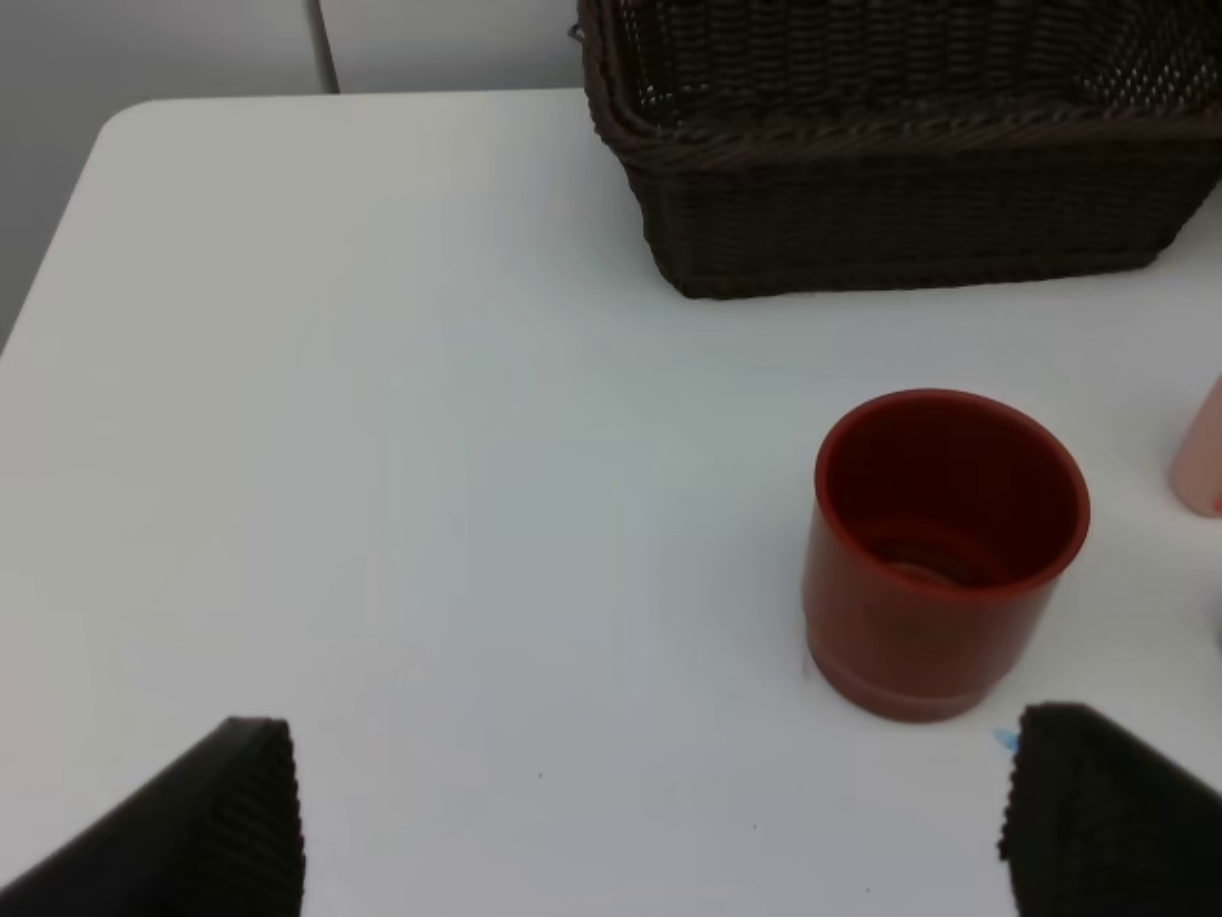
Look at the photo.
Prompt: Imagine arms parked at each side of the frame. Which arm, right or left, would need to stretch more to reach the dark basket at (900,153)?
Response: left

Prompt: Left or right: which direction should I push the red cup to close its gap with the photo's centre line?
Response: left

